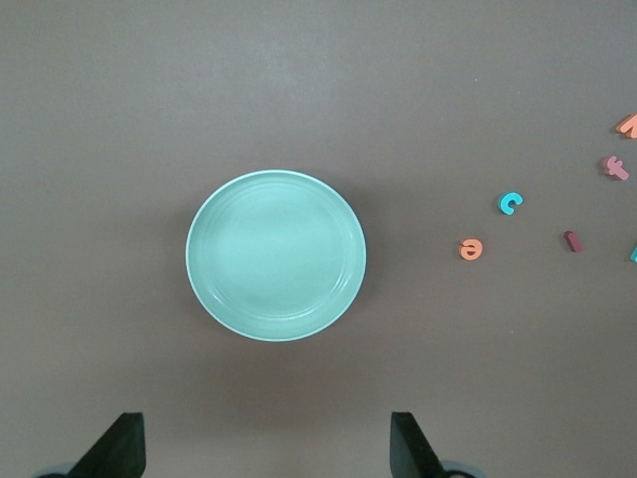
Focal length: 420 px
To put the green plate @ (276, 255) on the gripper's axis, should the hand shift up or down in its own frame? up
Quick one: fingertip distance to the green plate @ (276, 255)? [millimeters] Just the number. 325
